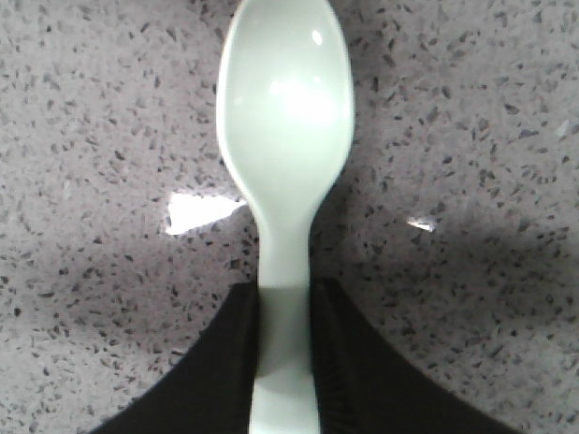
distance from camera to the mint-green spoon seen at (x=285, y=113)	10 centimeters
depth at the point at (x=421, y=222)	12 centimeters
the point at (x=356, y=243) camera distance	12 centimeters
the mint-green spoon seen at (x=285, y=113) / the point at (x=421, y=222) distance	5 centimeters
